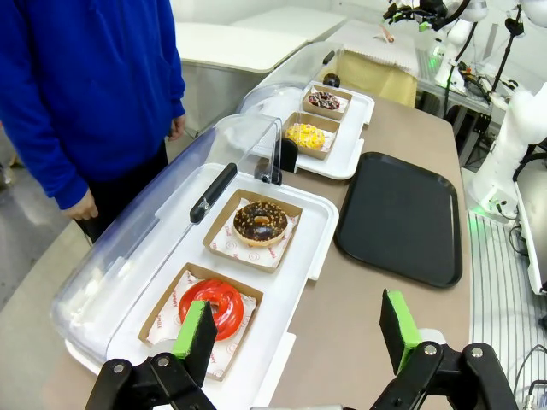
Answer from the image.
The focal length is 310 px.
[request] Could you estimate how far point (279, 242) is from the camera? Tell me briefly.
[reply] Approximately 531 millimeters.
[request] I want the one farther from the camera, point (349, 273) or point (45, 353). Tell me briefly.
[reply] Point (45, 353), I'd say.
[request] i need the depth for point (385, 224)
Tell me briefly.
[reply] 596 millimeters, roughly.
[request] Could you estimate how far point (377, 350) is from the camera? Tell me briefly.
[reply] About 414 millimeters from the camera.
